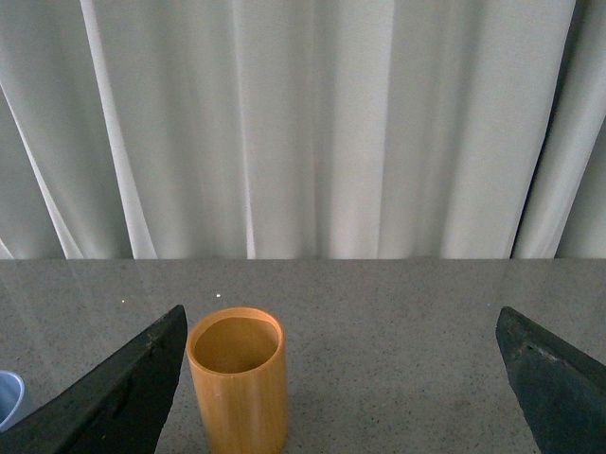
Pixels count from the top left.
[request] How much space is there between your fingertips and the blue cup in cm?
[reply] Approx. 31.6cm.
